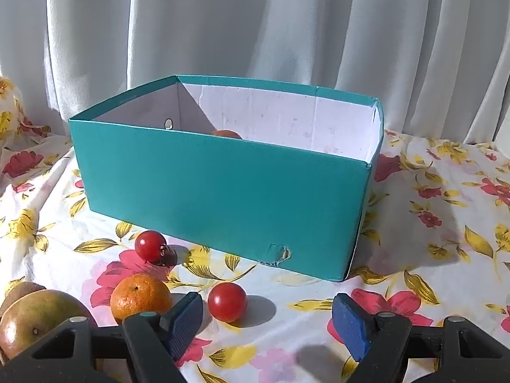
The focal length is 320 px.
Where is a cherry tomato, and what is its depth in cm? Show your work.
Location: (227, 301)
Opposite edges: (225, 322), (228, 282)
Size in the image = √((228 - 225)² + (322 - 282)²) = 40 px
Physical size ≈ 2.8 cm
Depth = focal length · physical size / size in the image = 320 · 2.8 / 40 = 22.4 cm
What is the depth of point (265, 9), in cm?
42.2
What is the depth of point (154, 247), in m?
0.259
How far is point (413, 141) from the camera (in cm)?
52.6
